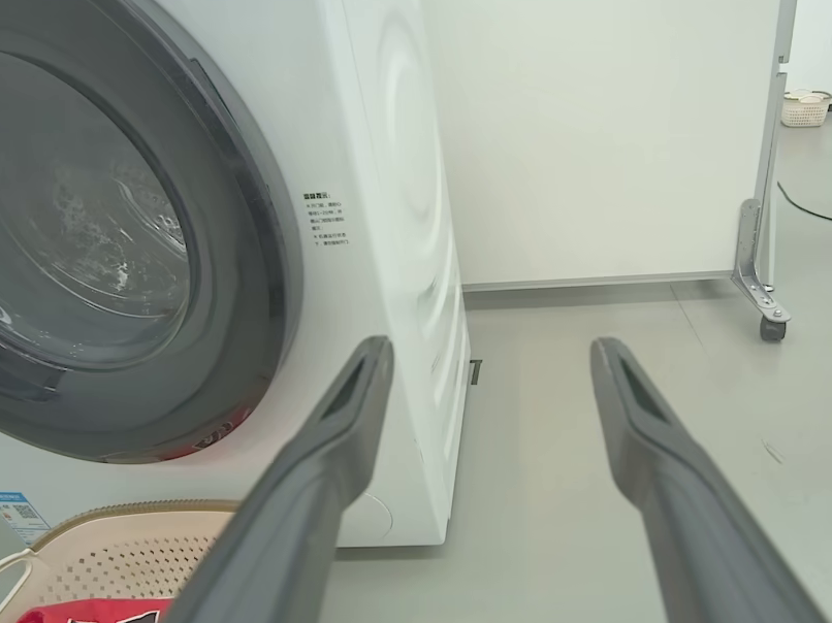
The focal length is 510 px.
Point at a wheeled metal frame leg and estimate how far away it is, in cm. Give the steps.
Location: (776, 315)
Edge pixels: (741, 217), (772, 341)
Apparent span = √((772 - 741)² + (341 - 217)²) = 128 px
Real span ≈ 24.3 cm
Depth = focal length × real span / apparent span = 510 × 24.3 / 128 = 96.8 cm
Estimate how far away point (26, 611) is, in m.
0.491
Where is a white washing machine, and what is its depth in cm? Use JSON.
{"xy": [129, 199], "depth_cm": 41.9}
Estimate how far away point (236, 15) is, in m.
0.320
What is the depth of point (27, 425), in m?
0.486
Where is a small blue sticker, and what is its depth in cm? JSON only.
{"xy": [10, 503], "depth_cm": 60.9}
